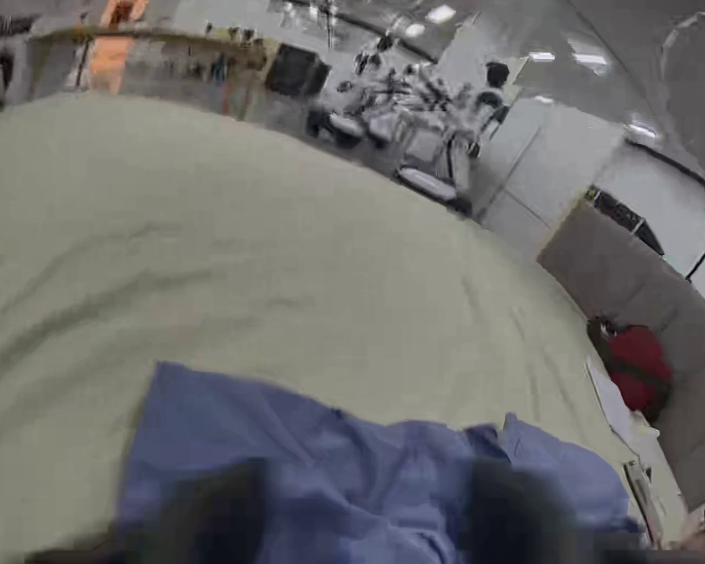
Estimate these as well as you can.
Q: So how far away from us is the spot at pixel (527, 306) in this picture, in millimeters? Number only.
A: 568
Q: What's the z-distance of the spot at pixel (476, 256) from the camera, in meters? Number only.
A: 0.660
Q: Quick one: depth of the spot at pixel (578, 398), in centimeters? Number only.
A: 37.9
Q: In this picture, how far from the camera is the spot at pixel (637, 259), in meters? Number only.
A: 0.726
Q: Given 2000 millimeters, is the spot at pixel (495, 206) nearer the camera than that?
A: No
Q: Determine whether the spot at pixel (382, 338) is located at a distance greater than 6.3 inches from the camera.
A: Yes
